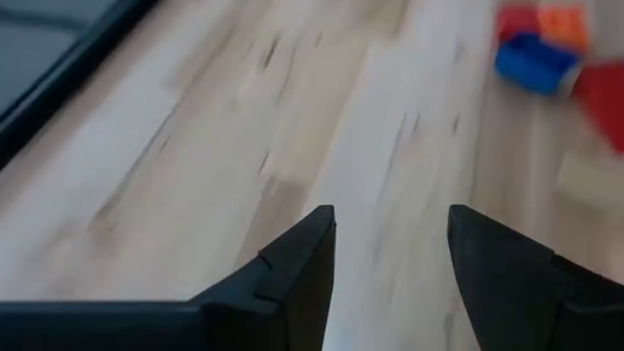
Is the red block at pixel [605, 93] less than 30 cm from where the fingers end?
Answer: yes
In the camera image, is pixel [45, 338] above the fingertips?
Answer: no
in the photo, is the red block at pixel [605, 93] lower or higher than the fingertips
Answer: higher
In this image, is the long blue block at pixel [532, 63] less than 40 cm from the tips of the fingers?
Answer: yes
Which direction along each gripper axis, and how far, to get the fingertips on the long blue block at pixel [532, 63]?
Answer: right by 11.2 cm; up by 2.4 cm; forward by 17.9 cm
